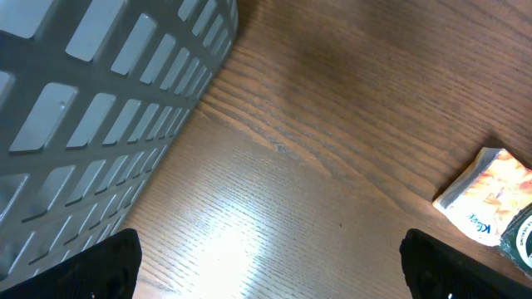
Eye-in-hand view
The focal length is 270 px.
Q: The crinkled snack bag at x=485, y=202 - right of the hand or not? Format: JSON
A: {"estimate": true}
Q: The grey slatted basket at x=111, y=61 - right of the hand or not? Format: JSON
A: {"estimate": false}
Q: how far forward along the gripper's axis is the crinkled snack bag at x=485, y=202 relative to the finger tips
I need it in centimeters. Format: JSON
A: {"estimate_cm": 11.8}
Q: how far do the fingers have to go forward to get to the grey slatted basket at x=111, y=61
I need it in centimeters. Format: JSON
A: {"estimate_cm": 4.9}
